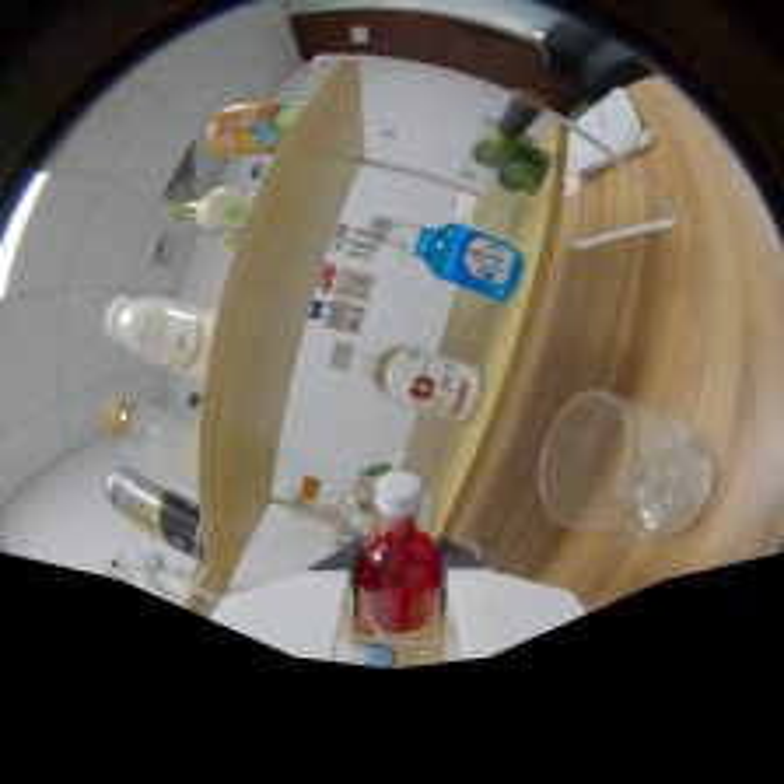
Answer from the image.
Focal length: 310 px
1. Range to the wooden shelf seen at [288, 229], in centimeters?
18.8 centimetres
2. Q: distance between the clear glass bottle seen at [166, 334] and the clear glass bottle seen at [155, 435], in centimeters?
8.7 centimetres
